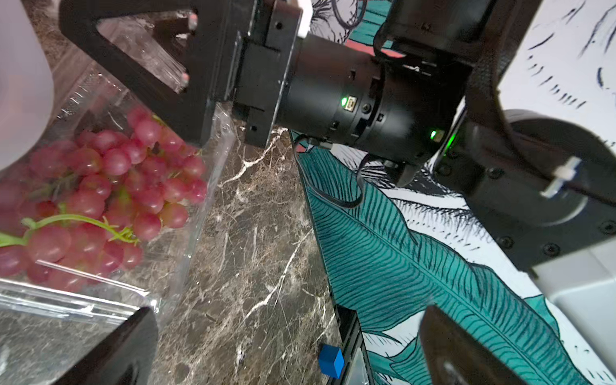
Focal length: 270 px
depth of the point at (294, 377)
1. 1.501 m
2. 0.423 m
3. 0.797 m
2.
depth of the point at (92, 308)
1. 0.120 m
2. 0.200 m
2.
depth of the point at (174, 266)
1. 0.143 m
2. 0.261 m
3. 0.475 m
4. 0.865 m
2.
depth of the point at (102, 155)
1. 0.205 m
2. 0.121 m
1.
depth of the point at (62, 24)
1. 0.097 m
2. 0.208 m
1.
